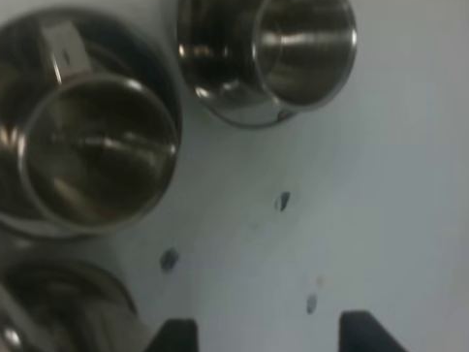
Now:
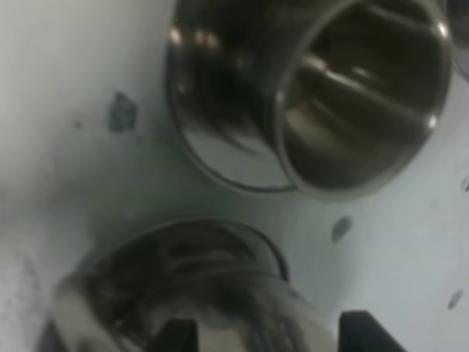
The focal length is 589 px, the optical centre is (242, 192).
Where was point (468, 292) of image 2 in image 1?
[322, 296]
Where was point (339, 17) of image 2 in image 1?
[93, 100]
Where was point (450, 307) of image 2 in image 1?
[309, 312]
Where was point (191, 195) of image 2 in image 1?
[12, 254]
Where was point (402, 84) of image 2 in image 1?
[145, 139]
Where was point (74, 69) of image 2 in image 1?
out of view
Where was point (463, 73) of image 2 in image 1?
[233, 119]
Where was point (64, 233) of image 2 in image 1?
out of view
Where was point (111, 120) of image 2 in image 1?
out of view
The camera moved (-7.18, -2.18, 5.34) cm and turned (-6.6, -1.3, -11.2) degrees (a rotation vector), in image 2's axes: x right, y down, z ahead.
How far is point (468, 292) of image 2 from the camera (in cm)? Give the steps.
Same point in image 1: (322, 296)
Lens distortion: small
Without the rotation = (322, 296) rotated by (6.6, 1.3, 11.2) degrees = (319, 242)
Disparity in x = 319 - 468 = -149 px
Pixels from centre = 319 - 242 = 77 px
Depth = (focal length · move right - pixels from centre · move ahead) / disparity = (589 · (-7.18) - 77 · 5.34) / (-149) = (-4229.02 - 411.18) / (-149) = -4640.2 / (-149) = 31.1 cm
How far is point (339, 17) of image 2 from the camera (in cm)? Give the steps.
Same point in image 1: (93, 100)
Lens distortion: small
Without the rotation = (93, 100) rotated by (6.6, 1.3, 11.2) degrees = (131, 3)
Disparity in x = 131 - 339 = -208 px
Pixels from centre = 131 - 242 = -111 px
Depth = (focal length · move right - pixels from centre · move ahead) / disparity = (589 · (-7.18) - (-111) · 5.34) / (-208) = (-4229.02 - (-592.74)) / (-208) = -3636.28 / (-208) = 17.5 cm
